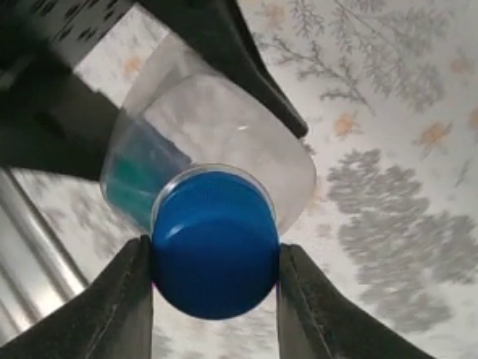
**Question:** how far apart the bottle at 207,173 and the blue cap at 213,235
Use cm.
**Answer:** 2.0 centimeters

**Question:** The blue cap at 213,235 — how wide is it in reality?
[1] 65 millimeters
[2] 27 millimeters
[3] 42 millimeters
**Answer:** 2

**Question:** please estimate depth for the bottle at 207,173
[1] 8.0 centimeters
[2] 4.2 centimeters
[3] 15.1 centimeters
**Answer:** 3

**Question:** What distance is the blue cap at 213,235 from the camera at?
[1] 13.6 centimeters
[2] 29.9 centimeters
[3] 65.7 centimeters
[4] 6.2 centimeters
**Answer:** 1

